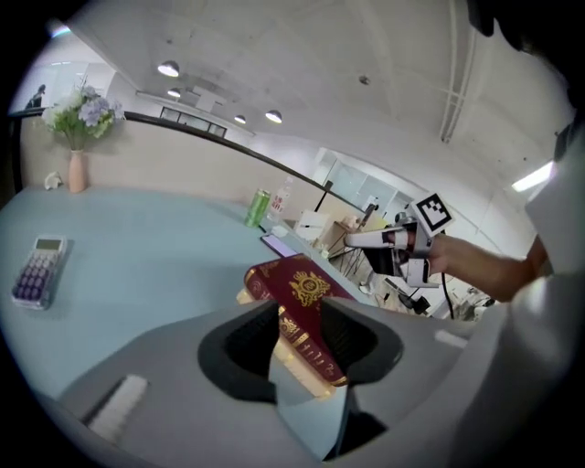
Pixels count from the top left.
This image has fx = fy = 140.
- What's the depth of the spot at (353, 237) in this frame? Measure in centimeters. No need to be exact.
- It's about 24 cm away.
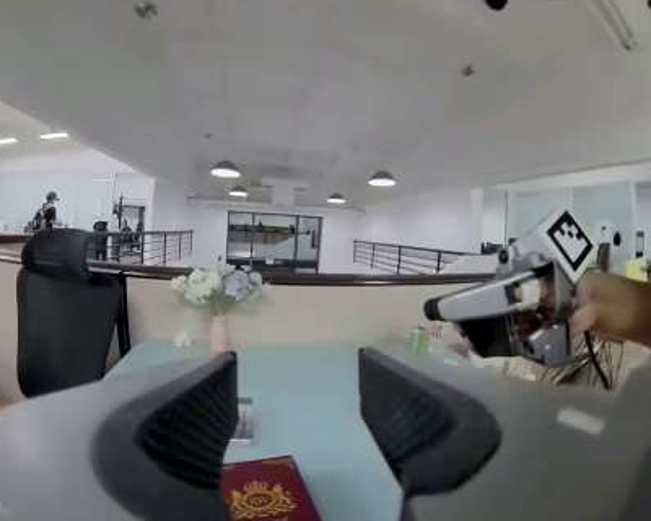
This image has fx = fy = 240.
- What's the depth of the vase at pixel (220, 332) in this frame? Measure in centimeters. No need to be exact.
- It's about 78 cm away.
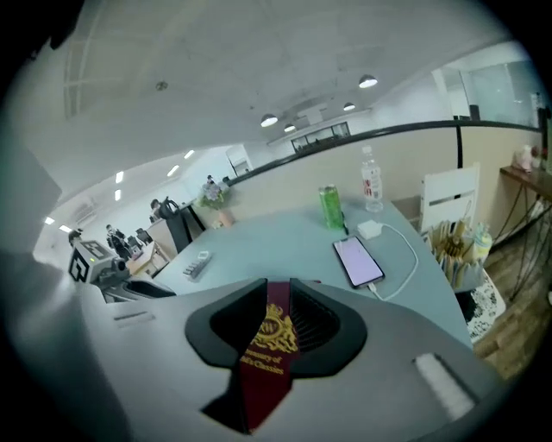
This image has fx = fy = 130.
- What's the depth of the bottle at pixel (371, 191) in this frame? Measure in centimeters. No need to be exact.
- It's about 38 cm away.
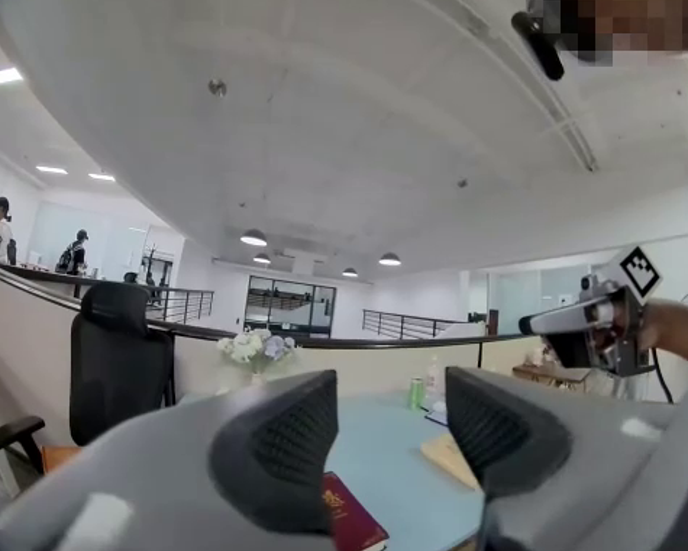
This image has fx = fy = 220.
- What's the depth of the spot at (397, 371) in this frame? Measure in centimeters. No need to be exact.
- It's about 112 cm away.
